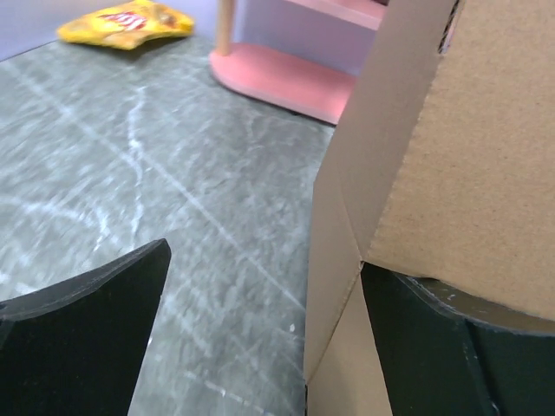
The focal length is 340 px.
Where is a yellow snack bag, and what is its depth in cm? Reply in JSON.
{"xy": [122, 26], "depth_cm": 60.1}
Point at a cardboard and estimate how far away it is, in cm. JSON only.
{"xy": [434, 185], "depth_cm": 10.3}
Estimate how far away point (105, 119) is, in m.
0.498
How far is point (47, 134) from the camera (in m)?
0.451
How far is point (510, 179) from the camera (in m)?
0.097
